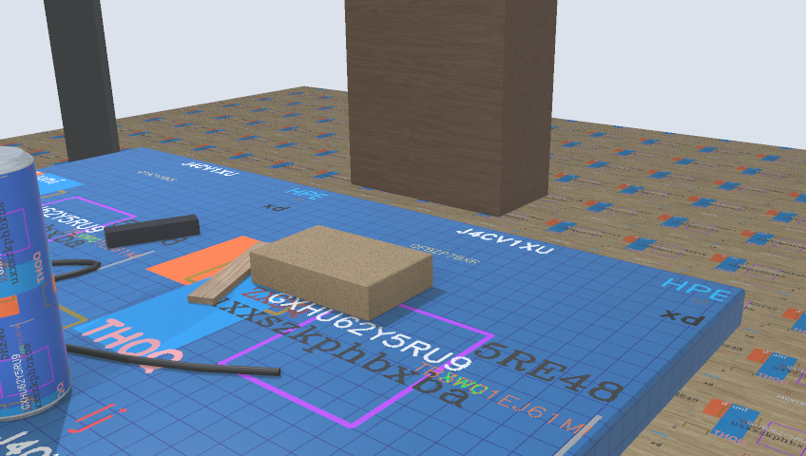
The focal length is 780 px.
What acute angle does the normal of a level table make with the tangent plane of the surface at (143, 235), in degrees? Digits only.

0

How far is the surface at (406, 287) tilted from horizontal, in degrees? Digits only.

90

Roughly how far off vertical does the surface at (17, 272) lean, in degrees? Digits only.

0

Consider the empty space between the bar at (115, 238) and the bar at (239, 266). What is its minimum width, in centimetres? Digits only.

7

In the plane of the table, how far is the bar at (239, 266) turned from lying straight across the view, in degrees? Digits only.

75

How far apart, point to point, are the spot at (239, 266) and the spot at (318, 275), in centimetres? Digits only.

9

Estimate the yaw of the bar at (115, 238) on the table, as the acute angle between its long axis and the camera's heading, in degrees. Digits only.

64

